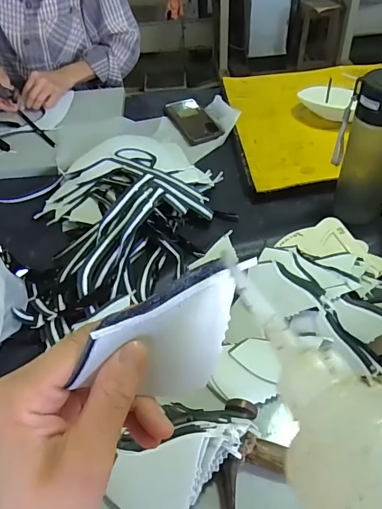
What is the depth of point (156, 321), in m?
0.199
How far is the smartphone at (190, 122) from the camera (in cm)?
85.5
